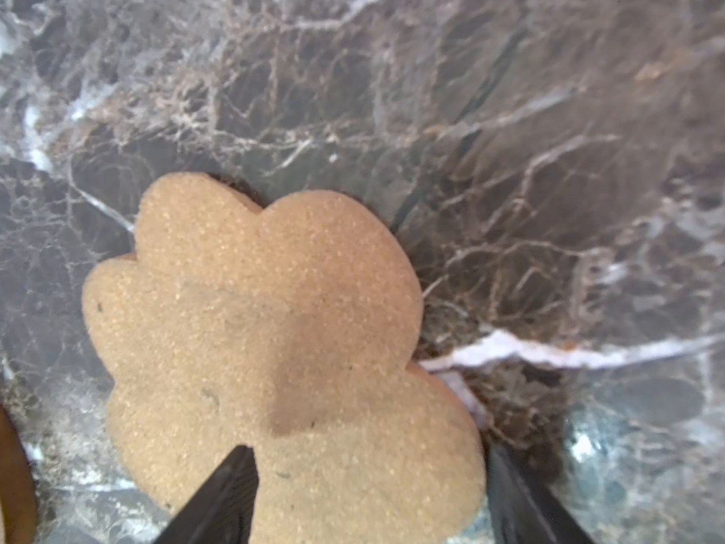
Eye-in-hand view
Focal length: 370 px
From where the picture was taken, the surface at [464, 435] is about 9.2 cm away.
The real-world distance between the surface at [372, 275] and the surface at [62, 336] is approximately 11.8 cm.
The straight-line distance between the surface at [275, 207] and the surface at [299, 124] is 2.1 cm.
